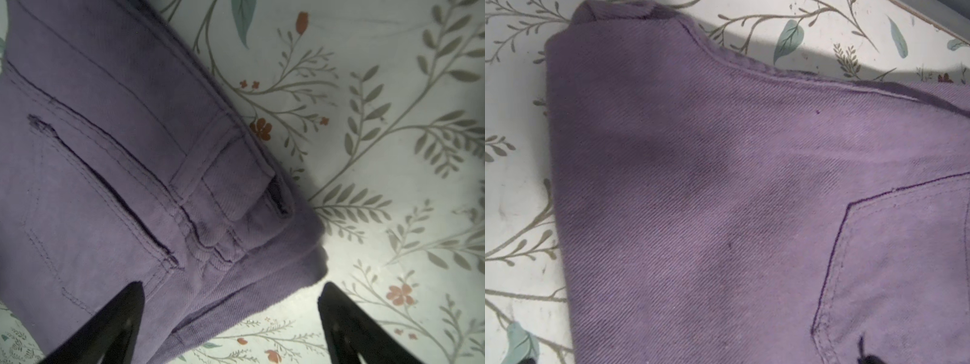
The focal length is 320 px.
From where this photo was taken, how far away is pixel 699,270? A rough figure will do.
About 0.15 meters
How far does the camera sit from pixel 514,344? A rough figure will do.
About 0.13 meters
How far does the camera sit from the folded purple jeans at 709,226? A rough figure will do.
About 0.15 meters
